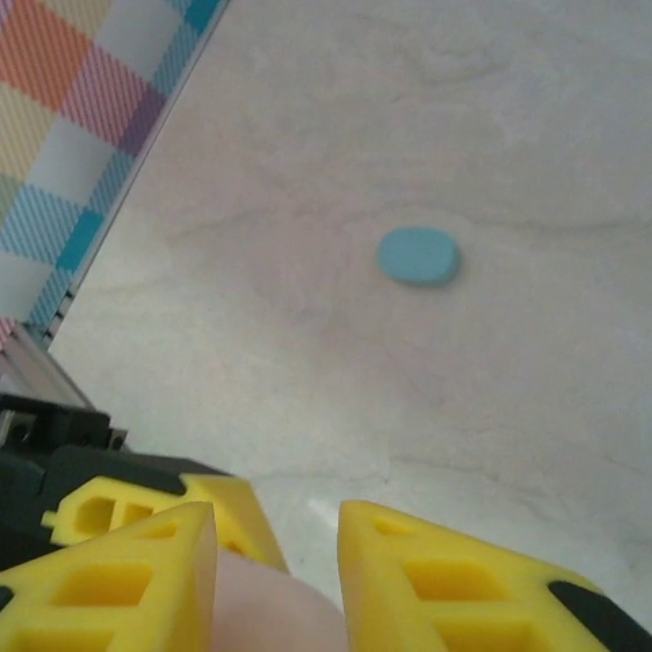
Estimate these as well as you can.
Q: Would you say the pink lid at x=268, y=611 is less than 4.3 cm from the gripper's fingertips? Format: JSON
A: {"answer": true}
